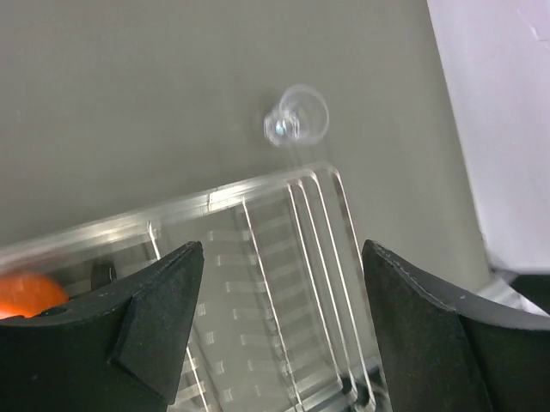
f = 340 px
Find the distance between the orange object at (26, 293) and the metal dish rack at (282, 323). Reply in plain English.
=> The estimated distance from the metal dish rack at (282, 323) to the orange object at (26, 293) is 11.0 inches.
